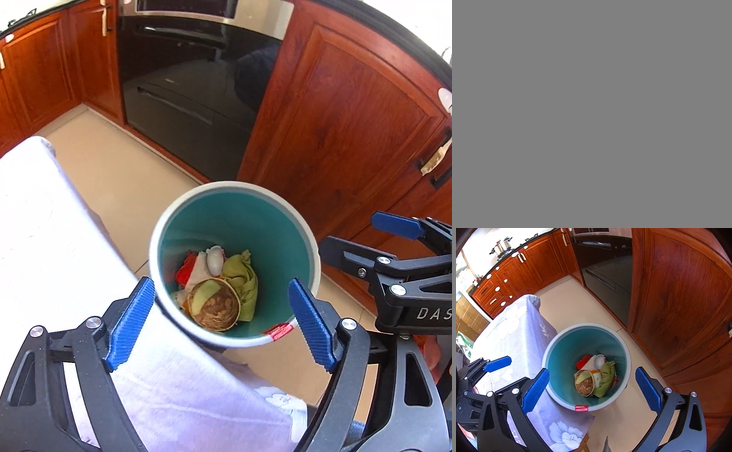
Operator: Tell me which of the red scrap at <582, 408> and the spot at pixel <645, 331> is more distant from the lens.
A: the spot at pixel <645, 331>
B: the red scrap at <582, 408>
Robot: A
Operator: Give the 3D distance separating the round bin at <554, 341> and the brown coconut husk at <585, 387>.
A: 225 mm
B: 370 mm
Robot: A
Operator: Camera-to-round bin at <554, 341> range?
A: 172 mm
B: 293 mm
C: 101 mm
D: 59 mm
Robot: B
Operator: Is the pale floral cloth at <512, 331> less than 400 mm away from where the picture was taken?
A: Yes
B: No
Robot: A
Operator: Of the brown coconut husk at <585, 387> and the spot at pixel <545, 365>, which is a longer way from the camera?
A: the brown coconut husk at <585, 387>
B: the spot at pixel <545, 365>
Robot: A
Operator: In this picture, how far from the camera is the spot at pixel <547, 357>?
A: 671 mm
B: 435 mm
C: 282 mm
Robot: C
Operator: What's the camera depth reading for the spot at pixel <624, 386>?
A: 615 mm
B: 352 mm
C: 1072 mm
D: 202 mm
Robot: D
